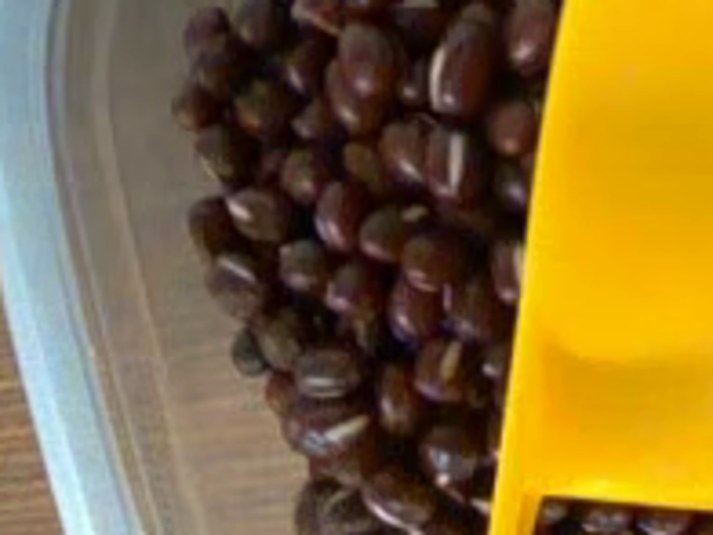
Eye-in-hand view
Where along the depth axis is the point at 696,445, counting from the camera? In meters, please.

About 0.098 m

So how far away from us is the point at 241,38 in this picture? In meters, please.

About 0.135 m

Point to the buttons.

I don't see any buttons in this image.

